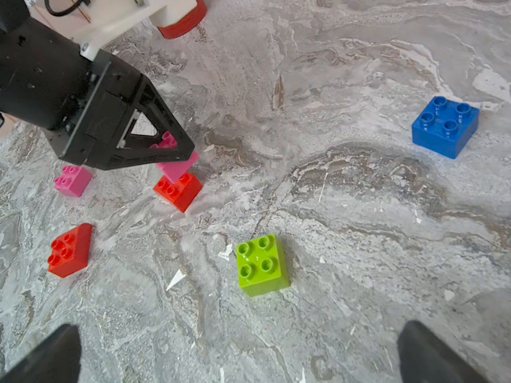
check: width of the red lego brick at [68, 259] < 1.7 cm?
no
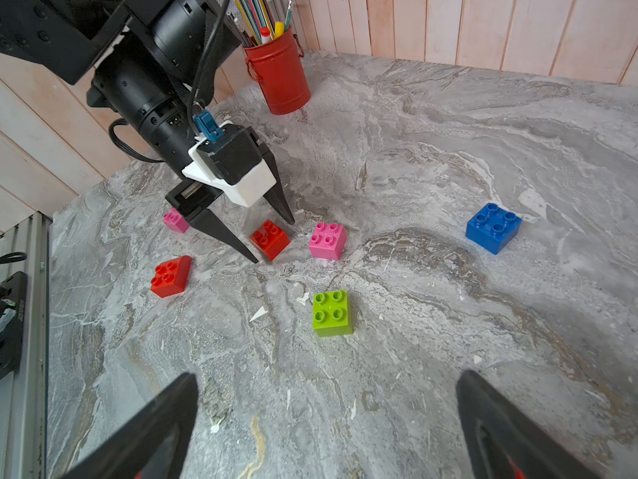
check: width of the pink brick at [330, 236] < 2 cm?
no
